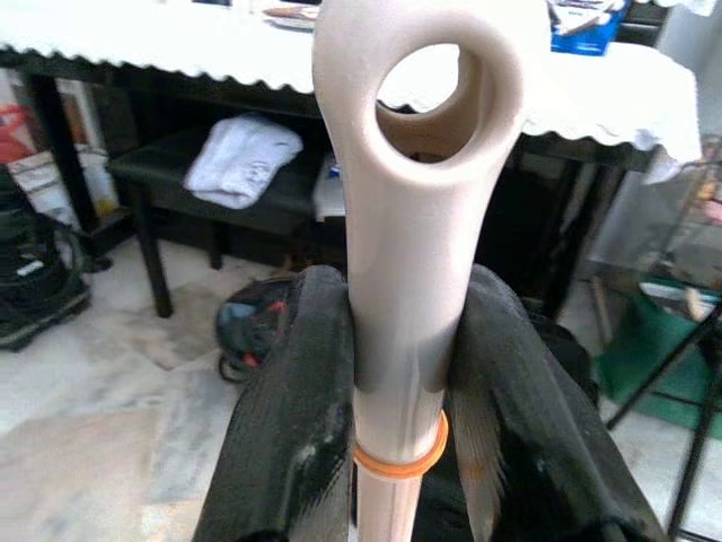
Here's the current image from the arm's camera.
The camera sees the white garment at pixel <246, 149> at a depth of 91.0 centimeters.
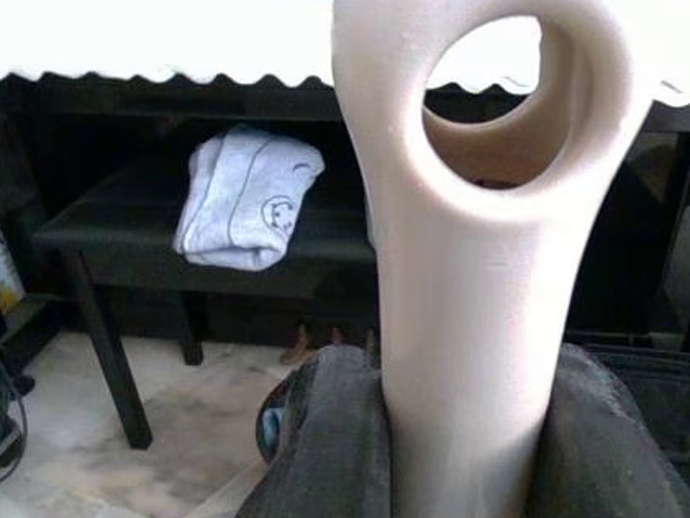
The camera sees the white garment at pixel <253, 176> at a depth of 89.4 centimeters.
